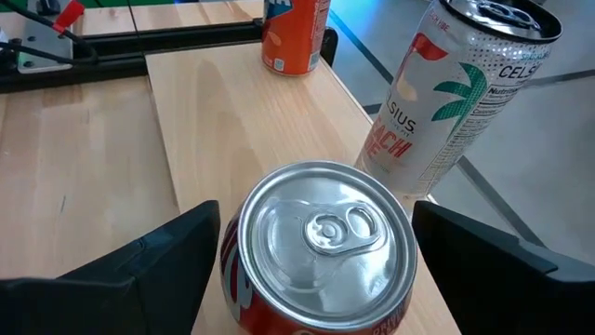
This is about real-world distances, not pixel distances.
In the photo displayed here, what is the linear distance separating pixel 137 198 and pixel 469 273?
0.890 ft

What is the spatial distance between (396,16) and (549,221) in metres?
1.88

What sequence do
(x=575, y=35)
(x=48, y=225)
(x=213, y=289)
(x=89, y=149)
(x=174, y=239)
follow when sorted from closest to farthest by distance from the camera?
(x=174, y=239) < (x=213, y=289) < (x=48, y=225) < (x=89, y=149) < (x=575, y=35)

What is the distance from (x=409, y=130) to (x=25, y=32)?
0.46 metres

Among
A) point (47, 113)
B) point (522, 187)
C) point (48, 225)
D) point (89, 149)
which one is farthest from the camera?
point (522, 187)

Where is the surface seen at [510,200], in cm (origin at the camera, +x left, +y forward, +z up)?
(-100.2, 138.9, -16.8)

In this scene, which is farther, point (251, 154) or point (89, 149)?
point (89, 149)

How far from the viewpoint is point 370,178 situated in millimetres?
107

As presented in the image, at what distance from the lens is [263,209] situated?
0.09 meters

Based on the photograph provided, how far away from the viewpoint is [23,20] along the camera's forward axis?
0.38 metres

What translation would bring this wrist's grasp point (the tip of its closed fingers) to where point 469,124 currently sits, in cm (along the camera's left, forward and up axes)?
(-7.7, 4.3, 3.9)

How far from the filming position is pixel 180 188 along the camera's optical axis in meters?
0.24

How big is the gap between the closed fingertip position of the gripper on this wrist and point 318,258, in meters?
0.02

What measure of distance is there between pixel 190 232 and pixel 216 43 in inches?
16.69

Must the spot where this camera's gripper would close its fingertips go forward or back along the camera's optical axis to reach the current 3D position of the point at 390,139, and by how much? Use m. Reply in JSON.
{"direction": "forward", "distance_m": 0.071}

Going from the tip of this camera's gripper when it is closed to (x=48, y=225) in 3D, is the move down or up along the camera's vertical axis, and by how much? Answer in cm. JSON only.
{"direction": "down", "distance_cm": 3.3}

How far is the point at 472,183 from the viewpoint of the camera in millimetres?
1428

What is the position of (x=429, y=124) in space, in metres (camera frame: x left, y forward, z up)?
(-0.070, 0.156, 0.021)

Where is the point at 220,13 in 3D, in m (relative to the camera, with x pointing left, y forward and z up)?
(0.123, 0.496, 0.249)

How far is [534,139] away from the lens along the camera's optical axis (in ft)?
5.53

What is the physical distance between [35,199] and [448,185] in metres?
1.49

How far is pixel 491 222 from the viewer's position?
1305 millimetres

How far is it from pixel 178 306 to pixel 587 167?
2190 mm

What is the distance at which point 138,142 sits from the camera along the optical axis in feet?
1.03

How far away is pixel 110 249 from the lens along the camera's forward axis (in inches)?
9.53

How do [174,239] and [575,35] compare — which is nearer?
[174,239]

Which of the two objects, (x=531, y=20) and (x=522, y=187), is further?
(x=522, y=187)
